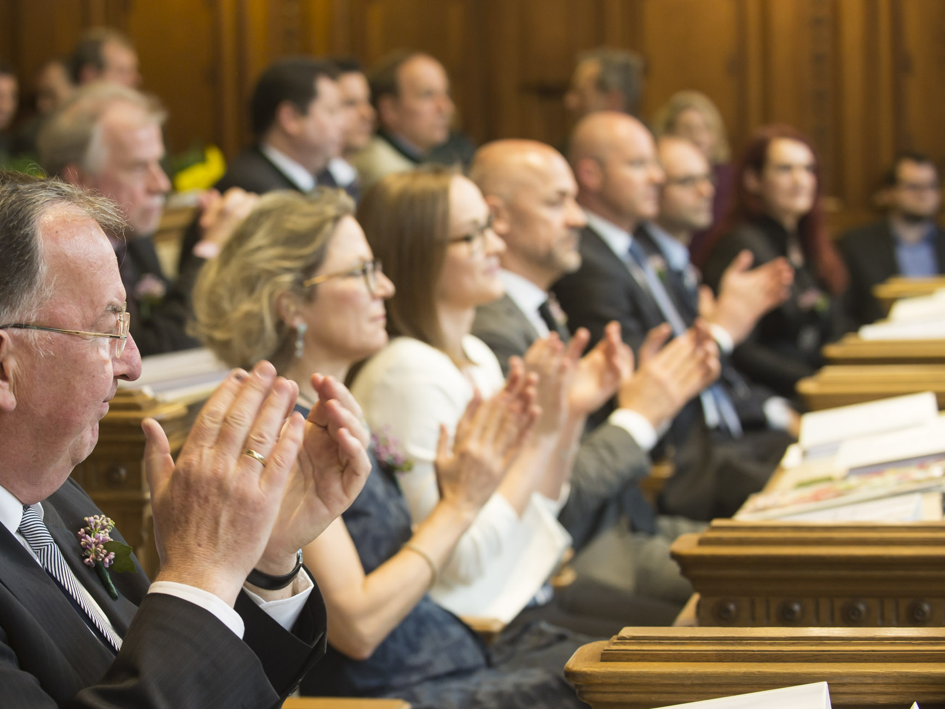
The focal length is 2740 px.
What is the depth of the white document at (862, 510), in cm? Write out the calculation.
Edges: (779, 518), (944, 510)
Actual span ≈ 24.2 cm
Apparent span = √((944 − 779)² + (518 − 510)²) = 165 px
Distance = focal length × actual span ÷ apparent span = 2740 × 24.2 ÷ 165 = 401.9 cm
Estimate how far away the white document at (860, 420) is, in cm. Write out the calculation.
Edges: (799, 437), (937, 411)
Actual span ≈ 28.5 cm
Apparent span = √((937 − 799)² + (437 − 411)²) = 140 px
Distance = focal length × actual span ÷ apparent span = 2740 × 28.5 ÷ 140 = 557.8 cm
